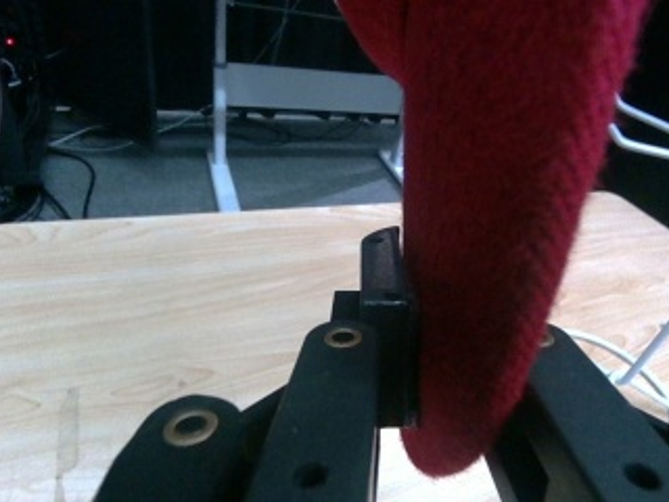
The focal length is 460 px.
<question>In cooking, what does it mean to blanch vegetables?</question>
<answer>It means boiling them briefly and then cooling them quickly, usually in ice water.</answer>
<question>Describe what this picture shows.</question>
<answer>A black gripper holds a piece of red fabric over a light wood-grain table, with white metal legs, cables and a grey floor in the background.</answer>
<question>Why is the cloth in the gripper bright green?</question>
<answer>The cloth in the gripper is red, not green.</answer>
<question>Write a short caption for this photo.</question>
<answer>Red fabric held in a black gripper above a wooden-looking table.</answer>
<question>Is the point at column 467, row 473 or is the red fabric near column 496, row 210 the farther one from the camera?</question>
<answer>point at column 467, row 473</answer>
